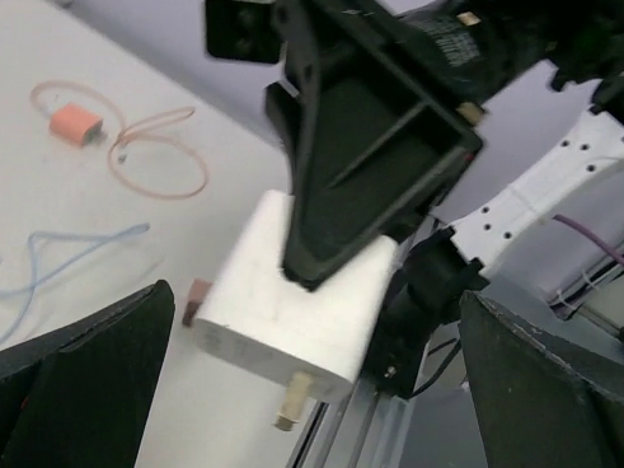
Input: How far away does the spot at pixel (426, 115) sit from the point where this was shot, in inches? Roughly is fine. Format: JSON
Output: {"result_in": 7}
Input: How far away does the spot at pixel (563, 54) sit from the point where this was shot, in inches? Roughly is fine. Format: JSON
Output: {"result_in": 10}
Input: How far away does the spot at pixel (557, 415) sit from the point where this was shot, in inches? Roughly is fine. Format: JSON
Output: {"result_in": 3}
